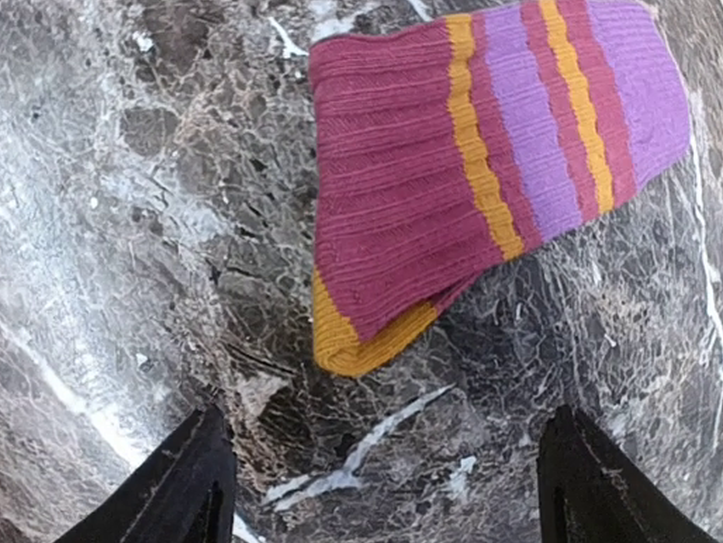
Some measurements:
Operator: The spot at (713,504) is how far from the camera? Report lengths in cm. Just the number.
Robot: 21.4
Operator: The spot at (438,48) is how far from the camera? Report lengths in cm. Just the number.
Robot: 12.6
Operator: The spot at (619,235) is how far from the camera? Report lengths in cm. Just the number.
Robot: 17.9
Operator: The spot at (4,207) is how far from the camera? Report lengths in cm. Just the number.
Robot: 11.7
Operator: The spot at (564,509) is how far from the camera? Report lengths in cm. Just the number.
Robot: 6.9
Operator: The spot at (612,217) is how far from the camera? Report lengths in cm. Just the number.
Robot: 17.7
